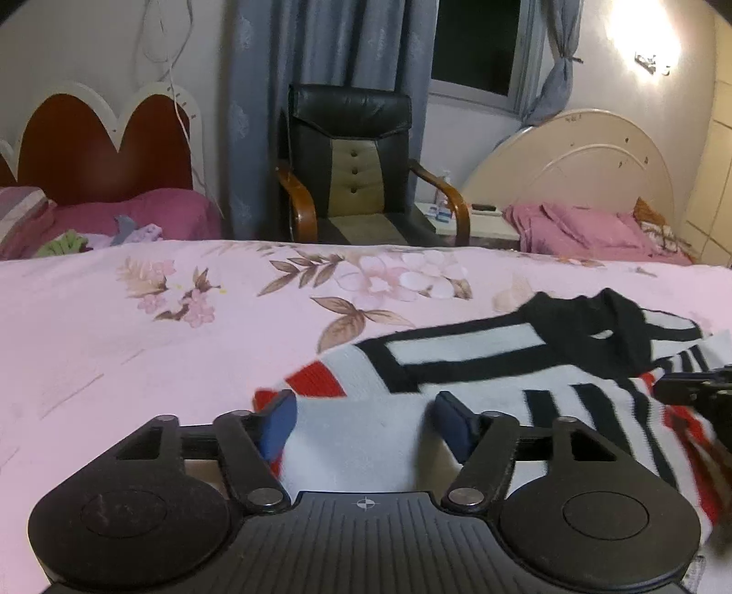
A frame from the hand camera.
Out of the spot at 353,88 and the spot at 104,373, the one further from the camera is the spot at 353,88.
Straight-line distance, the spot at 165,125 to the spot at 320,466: 141 cm.
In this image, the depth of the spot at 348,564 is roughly 5 cm.
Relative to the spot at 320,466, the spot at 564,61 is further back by 96 cm.
